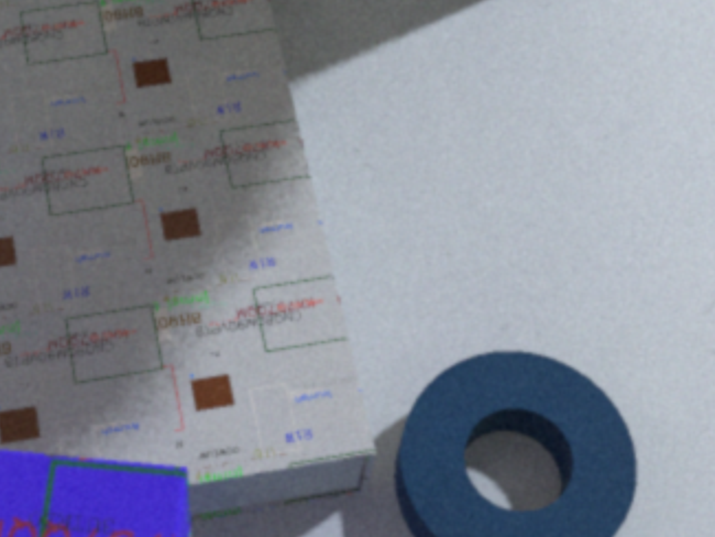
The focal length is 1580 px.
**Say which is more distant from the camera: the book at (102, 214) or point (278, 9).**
Point (278, 9).

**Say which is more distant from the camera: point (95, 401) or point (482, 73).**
Point (482, 73).

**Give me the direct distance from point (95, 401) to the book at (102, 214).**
0.061m.

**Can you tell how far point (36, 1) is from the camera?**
0.512m.

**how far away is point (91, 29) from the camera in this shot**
0.508m.

